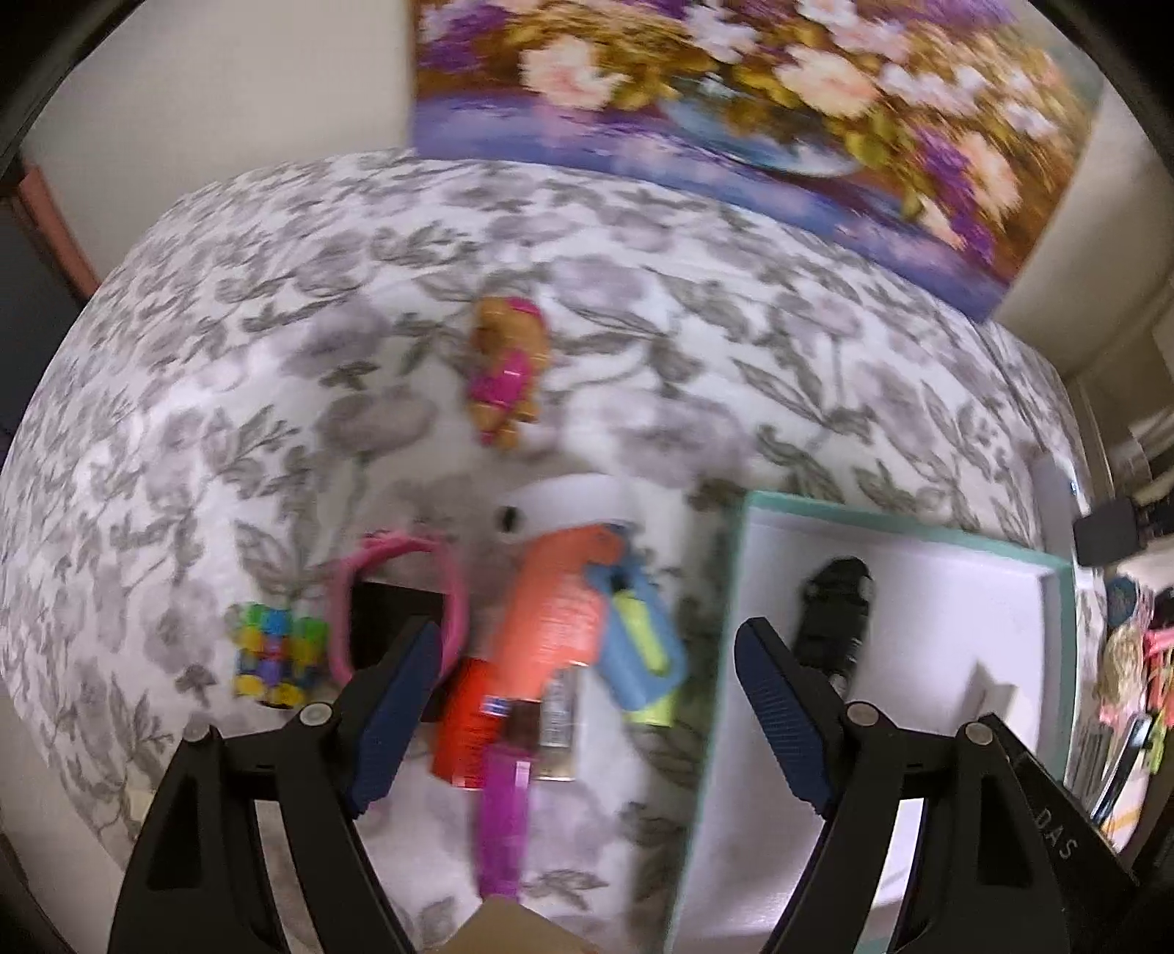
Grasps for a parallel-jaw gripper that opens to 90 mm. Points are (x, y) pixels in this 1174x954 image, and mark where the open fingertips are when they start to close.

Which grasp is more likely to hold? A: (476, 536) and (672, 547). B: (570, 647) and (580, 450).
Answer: A

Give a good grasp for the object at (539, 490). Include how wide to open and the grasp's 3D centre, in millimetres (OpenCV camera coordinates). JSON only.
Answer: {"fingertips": [[464, 559], [681, 546]], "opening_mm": 89, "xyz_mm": [-4, 20, 182]}

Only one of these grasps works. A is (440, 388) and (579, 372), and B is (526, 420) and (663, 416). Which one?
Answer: A

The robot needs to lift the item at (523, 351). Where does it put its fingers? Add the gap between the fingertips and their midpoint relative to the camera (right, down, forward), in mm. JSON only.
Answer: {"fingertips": [[452, 390], [561, 382]], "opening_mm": 55, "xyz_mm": [-39, -59, 218]}

